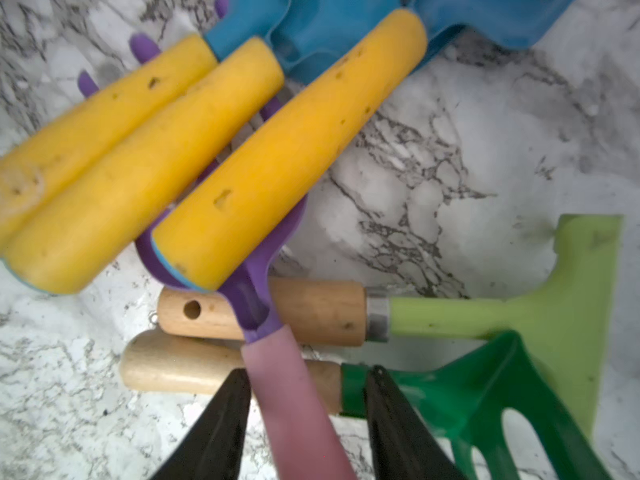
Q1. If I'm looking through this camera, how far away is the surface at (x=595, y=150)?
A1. approximately 13 cm

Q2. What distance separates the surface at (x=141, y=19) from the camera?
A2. approximately 11 cm

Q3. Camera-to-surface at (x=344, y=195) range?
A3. approximately 12 cm

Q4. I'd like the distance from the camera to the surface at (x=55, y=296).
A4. approximately 12 cm

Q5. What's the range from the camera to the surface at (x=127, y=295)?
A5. approximately 12 cm

